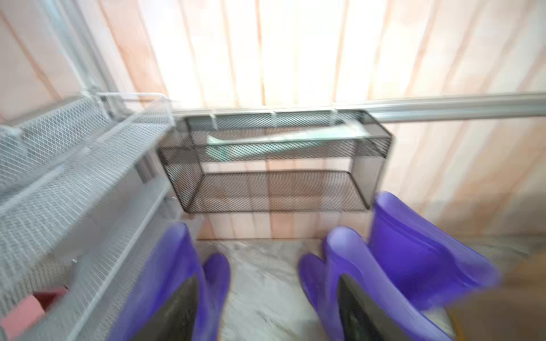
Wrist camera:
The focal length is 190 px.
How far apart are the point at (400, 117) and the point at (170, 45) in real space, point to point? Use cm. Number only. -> 41.2
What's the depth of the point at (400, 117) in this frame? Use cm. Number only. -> 34.6
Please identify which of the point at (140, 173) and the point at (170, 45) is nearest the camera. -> point at (170, 45)
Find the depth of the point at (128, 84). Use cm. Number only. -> 33.9
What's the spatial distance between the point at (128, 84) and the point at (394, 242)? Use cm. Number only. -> 51.3
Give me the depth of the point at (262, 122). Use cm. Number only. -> 35.1
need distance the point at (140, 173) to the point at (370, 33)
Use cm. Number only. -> 50.2
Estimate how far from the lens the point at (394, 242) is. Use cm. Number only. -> 29.9
